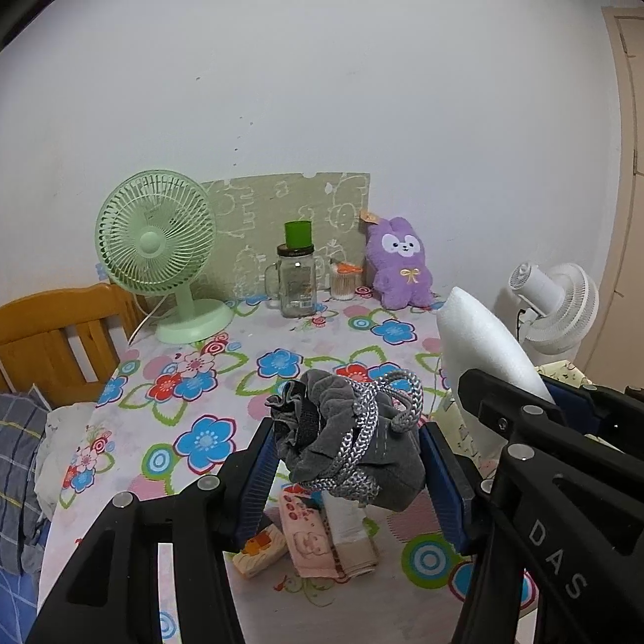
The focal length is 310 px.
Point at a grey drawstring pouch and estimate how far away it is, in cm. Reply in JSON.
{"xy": [343, 439], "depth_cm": 8.7}
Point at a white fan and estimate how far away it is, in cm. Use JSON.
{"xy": [560, 296], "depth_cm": 69.5}
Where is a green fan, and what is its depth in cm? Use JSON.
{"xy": [155, 224], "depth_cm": 36.5}
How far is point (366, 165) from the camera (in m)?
0.607
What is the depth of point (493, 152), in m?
0.637
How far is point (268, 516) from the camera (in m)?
0.237
